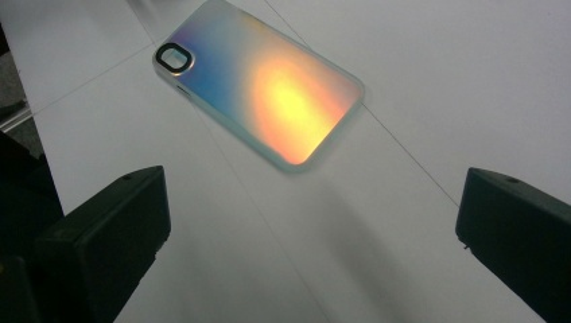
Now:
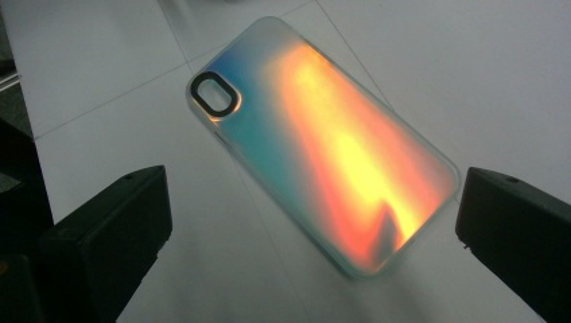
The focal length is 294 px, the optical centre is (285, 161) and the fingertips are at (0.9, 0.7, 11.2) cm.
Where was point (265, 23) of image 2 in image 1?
[211, 3]
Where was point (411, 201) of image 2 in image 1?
[326, 109]
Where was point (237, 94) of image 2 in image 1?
[191, 55]
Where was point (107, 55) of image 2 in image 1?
[89, 46]
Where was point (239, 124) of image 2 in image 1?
[193, 75]
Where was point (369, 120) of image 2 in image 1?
[293, 58]
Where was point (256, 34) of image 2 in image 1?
[205, 11]
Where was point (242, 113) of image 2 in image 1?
[196, 67]
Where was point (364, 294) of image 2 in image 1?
[299, 185]
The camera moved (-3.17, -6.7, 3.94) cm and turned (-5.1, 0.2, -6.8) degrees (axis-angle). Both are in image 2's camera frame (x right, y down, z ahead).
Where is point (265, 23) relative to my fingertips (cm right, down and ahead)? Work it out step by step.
In image 1: (211, 3)
Lens distortion: small
Corrected for the turn = (211, 3) rotated by (5.1, -0.2, 6.8) degrees = (228, -41)
Disparity in y = -41 − 23 = -64 px
Pixels from centre = -41 − 161 = -202 px
Depth = (focal length × move down − pixels from centre × move ahead) ÷ disparity = (294 × (-6.7) − (-202) × 3.94) ÷ (-64) = (-1969.8 − (-795.88)) ÷ (-64) = -1173.92 ÷ (-64) = 18.3 cm
Right of the camera = (x − centre x) × depth ÷ focal length = (265 − 285) × 18.3 ÷ 294 = -1.2 cm
Down from the camera = (y − centre y) × depth ÷ focal length = (23 − 161) × 18.3 ÷ 294 = -8.6 cm
Offset = (right, down, depth) − fingertips = (-1.2, -8.6, 18.3) − (0.9, 0.7, 11.2) = (-2.1, -9.3, 7.1) cm
If I closed now, would that point be between the fingertips? no
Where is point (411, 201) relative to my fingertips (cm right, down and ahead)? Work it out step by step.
In image 1: (326, 109)
Lens distortion: small
Corrected for the turn = (326, 109) rotated by (5.1, -0.2, 6.8) degrees = (333, 87)
Disparity in y = 87 − 201 = -114 px
Pixels from centre = 87 − 161 = -74 px
Depth = (focal length × move down − pixels from centre × move ahead) ÷ disparity = (294 × (-6.7) − (-74) × 3.94) ÷ (-114) = (-1969.8 − (-291.56)) ÷ (-114) = -1678.24 ÷ (-114) = 14.7 cm
Right of the camera = (x − centre x) × depth ÷ focal length = (411 − 285) × 14.7 ÷ 294 = 6.3 cm
Down from the camera = (y − centre y) × depth ÷ focal length = (201 − 161) × 14.7 ÷ 294 = 2.0 cm
Offset = (right, down, depth) − fingertips = (6.3, 2.0, 14.7) − (0.9, 0.7, 11.2) = (5.4, 1.3, 3.5) cm
If I closed now, would that point be between the fingertips? no
